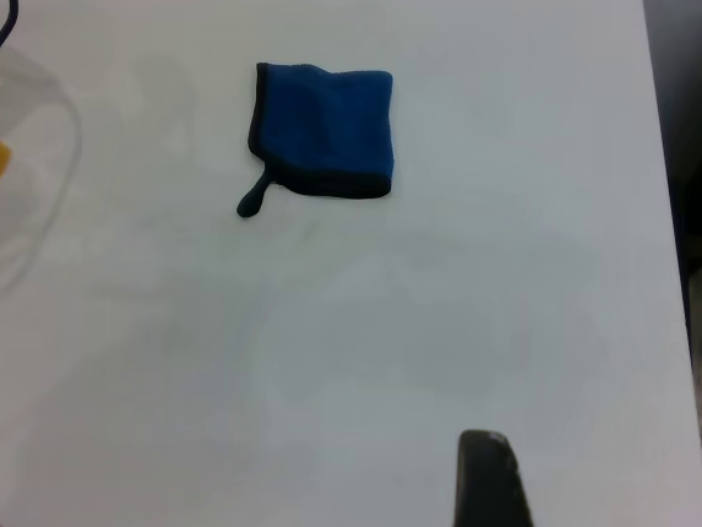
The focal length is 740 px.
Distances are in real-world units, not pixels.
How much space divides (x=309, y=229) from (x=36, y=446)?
234 mm

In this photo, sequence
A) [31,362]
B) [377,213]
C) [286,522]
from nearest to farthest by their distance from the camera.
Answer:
1. [286,522]
2. [31,362]
3. [377,213]

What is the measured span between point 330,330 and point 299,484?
0.106 metres

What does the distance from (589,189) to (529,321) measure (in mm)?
124

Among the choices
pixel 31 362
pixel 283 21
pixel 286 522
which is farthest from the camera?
pixel 283 21

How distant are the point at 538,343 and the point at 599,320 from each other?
47 mm

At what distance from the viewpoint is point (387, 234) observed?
21.68 inches

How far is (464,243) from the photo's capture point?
546 millimetres

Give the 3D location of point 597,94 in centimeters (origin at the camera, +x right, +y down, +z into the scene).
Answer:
(20.0, -13.7, 61.5)

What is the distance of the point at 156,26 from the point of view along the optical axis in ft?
2.142

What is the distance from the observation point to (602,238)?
54.8cm

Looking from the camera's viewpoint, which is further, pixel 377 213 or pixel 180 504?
pixel 377 213

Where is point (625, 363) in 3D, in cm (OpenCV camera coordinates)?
(18.3, 6.7, 50.1)

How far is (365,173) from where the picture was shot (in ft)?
1.846

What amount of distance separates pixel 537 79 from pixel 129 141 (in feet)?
1.098

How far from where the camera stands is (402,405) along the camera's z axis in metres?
0.487

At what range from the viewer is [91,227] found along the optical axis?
1.815 ft

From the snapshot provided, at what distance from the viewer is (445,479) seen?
18.24 inches

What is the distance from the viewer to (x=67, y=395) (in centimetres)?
49.1

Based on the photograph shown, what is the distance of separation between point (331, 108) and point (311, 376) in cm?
22.0

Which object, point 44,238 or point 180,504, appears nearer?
point 180,504

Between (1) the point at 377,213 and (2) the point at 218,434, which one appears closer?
(2) the point at 218,434

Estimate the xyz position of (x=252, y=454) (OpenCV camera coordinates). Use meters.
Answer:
(-0.062, 0.121, 0.471)
